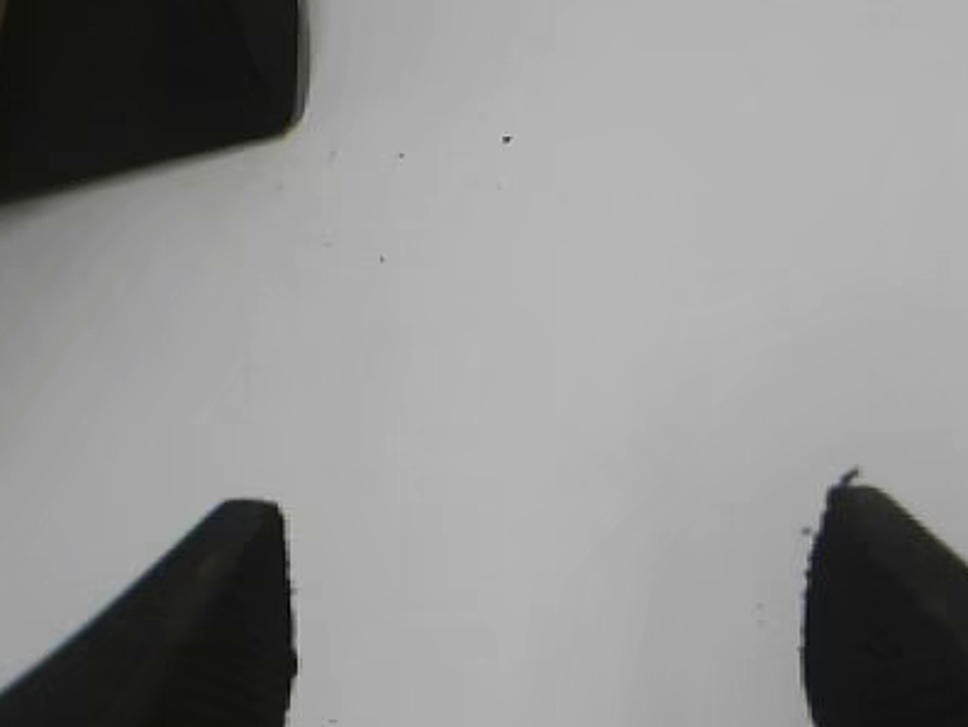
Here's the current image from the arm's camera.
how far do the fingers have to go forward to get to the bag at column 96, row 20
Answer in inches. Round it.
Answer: 14 inches
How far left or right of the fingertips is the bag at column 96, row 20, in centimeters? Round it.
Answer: 16 centimeters left
